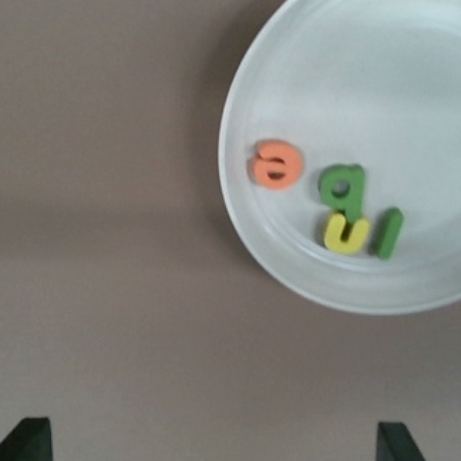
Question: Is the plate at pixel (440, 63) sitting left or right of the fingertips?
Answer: right

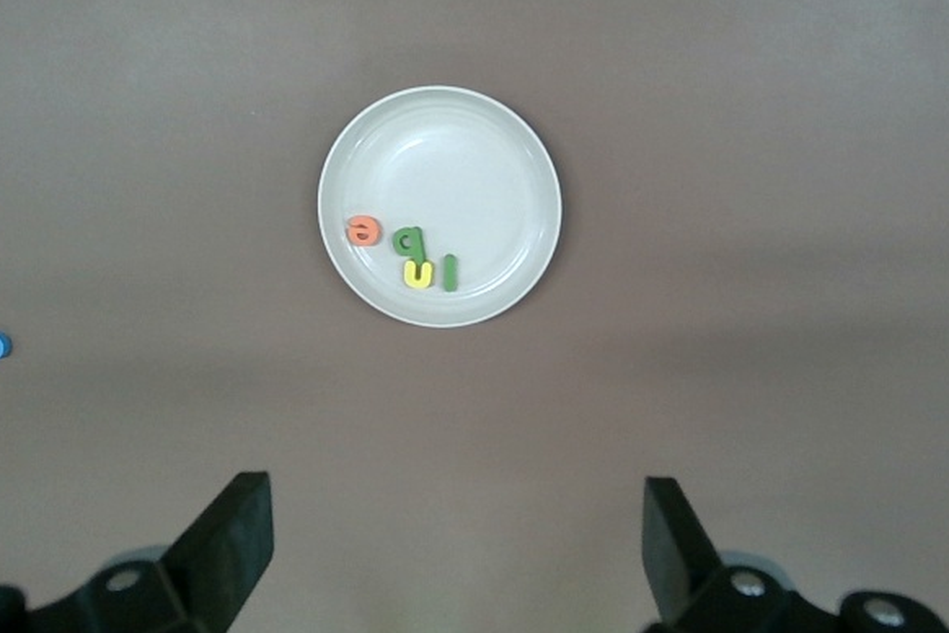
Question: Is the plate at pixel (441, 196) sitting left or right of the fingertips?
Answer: left

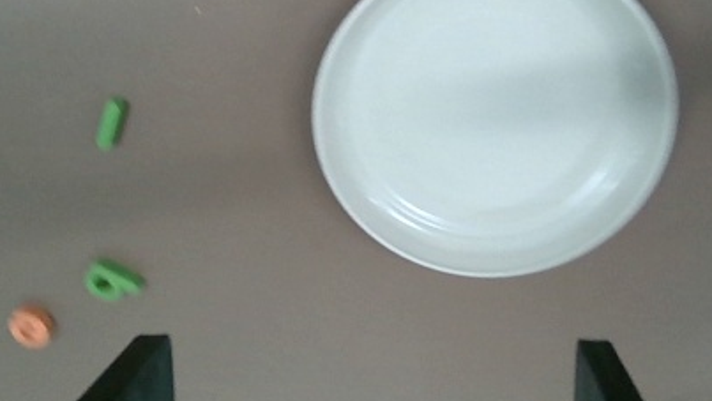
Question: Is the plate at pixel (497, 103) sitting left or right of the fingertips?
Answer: right

